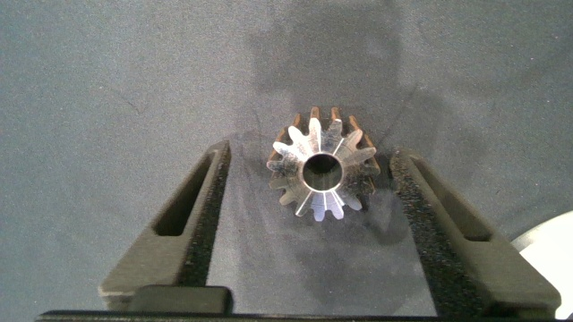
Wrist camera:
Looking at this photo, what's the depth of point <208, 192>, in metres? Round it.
0.09 metres
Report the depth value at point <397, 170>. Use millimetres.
112 millimetres
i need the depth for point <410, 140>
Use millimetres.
129 millimetres
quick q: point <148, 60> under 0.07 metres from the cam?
Nope
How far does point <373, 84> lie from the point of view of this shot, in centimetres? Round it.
12 centimetres
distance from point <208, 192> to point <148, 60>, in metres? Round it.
0.08 metres
